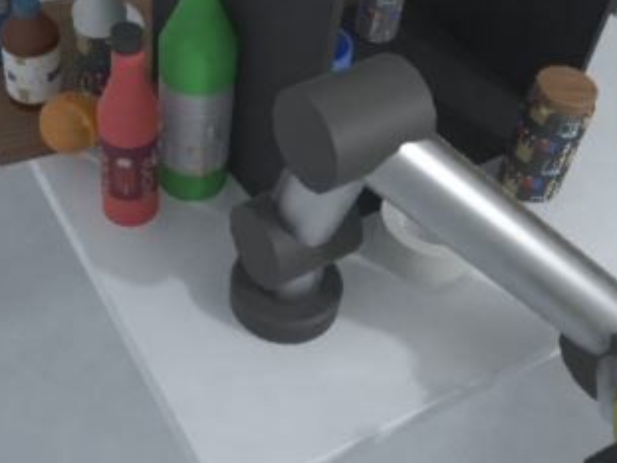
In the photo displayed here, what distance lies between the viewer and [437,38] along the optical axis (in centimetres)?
121.3

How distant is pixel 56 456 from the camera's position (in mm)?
1754

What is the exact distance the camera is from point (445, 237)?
733mm

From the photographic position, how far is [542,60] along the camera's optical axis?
1106 millimetres

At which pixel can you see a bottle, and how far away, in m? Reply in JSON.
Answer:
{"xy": [197, 80], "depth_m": 0.865}

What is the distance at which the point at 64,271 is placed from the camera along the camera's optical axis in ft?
6.66

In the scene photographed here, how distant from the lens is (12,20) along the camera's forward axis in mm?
978

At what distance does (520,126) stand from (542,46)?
0.15 m

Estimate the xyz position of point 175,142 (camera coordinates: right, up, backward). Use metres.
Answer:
(-0.134, 0.090, -0.931)

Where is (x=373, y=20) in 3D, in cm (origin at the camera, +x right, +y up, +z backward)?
(8.1, 26.2, -116.2)

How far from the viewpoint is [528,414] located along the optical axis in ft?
6.41

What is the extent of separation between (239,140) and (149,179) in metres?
0.11

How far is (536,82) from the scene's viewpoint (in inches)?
37.83
